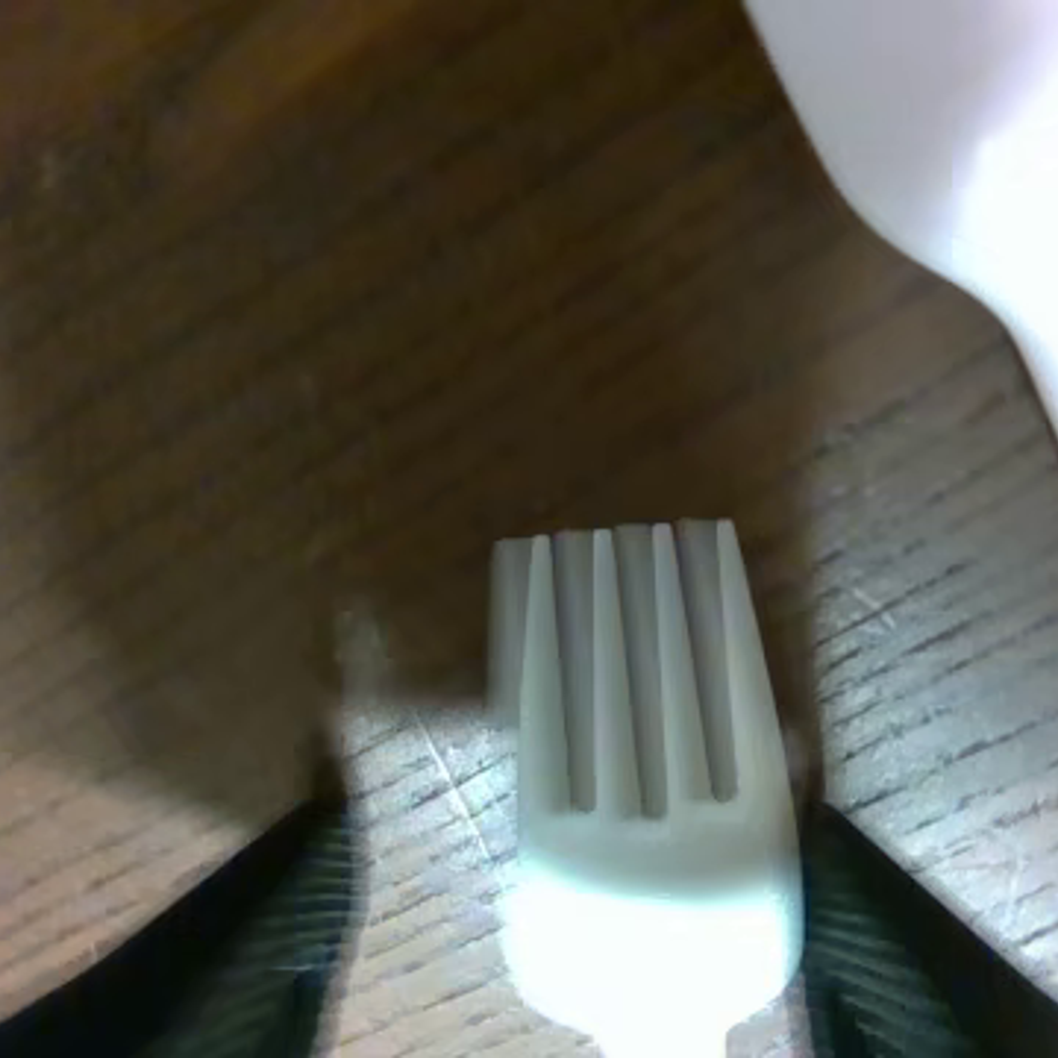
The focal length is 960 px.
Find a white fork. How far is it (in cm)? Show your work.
Location: (650, 906)
Endpoints: (520, 797), (784, 785)
Apparent span = sqrt((784 - 520)^2 + (797 - 785)^2) = 264 px
Actual span ≈ 2.4 cm
Depth = focal length * actual span / apparent span = 960 * 2.4 / 264 = 8.7 cm
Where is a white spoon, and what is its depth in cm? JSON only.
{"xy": [1003, 116], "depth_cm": 6.5}
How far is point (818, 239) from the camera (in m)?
0.072
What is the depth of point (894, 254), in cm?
7.2
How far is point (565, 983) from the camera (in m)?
0.088
